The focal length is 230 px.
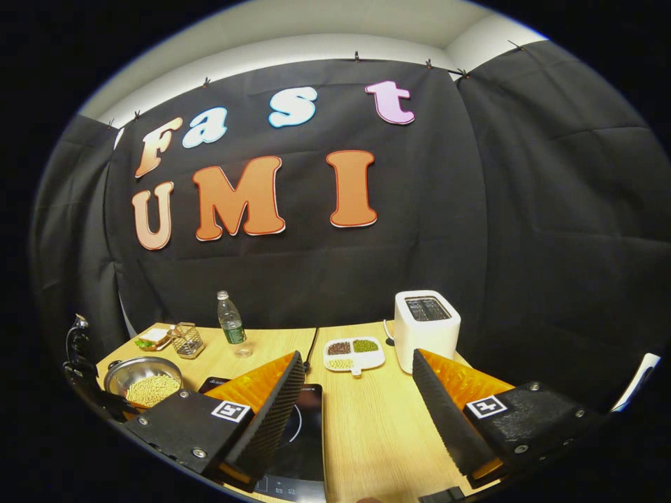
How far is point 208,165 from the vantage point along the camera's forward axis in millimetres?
727

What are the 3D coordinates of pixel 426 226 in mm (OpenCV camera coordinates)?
(337, -110, 775)

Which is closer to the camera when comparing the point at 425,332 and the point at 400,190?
the point at 425,332

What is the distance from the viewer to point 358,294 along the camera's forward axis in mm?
814

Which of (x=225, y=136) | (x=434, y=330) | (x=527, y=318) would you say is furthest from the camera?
(x=225, y=136)

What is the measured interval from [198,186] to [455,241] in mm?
1047

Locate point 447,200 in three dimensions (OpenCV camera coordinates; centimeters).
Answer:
(42.6, -22.5, 75.9)

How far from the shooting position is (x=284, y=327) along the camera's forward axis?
2.712 feet

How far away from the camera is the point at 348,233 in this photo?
0.785 meters

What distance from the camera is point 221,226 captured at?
2.517 ft

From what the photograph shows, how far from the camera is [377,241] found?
2.591 feet

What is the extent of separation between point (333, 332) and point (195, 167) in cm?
90.0

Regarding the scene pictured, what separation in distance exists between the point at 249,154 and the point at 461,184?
2.740 ft

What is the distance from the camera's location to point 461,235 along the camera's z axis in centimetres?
77.0

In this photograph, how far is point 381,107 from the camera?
72.1 cm

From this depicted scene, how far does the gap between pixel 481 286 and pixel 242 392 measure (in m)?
0.969

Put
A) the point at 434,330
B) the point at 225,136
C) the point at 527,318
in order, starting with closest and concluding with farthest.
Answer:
the point at 434,330 < the point at 527,318 < the point at 225,136

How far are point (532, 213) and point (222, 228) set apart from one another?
1137 millimetres

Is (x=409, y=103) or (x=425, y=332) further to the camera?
(x=409, y=103)

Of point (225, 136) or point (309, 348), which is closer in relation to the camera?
point (309, 348)

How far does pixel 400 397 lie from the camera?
35.0 centimetres

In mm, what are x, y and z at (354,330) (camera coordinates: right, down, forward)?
(58, 295, 689)

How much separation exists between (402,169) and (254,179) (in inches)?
21.53
